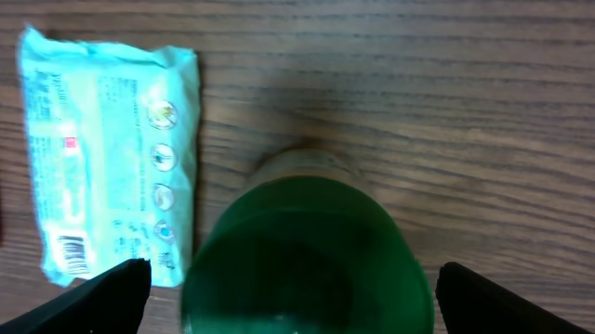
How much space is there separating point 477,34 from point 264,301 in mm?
145

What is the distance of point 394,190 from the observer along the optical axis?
0.502ft

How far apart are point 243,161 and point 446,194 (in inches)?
4.12

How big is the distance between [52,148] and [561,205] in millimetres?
245

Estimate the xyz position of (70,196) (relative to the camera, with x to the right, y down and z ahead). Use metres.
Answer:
(-0.105, 0.014, 0.139)

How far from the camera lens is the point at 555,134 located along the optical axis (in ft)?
0.470

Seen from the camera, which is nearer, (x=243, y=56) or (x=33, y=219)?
(x=243, y=56)

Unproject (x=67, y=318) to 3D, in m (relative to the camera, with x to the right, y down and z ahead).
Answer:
(-0.048, 0.032, 0.063)

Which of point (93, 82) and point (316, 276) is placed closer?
point (316, 276)

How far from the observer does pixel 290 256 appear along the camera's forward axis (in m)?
0.065

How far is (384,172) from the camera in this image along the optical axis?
151 mm

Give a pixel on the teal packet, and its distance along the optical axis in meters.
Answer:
(106, 147), 0.133 meters

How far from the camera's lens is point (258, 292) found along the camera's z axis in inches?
2.59

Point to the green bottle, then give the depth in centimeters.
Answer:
(307, 250), 6.4 centimeters

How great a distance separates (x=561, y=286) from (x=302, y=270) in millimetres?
175

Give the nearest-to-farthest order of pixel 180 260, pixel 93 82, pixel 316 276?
pixel 316 276 < pixel 93 82 < pixel 180 260

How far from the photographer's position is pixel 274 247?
65 millimetres

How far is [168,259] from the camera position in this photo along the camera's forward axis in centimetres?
14.8

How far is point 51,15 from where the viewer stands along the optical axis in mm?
143
